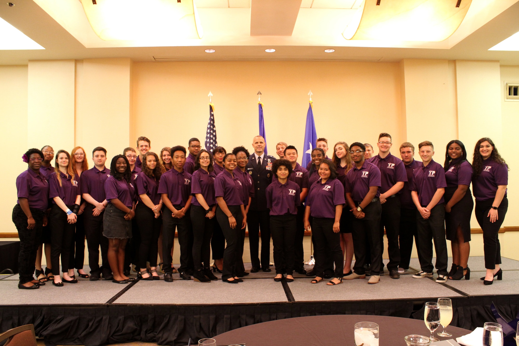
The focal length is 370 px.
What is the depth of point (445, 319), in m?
1.65
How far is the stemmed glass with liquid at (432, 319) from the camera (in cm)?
159.1
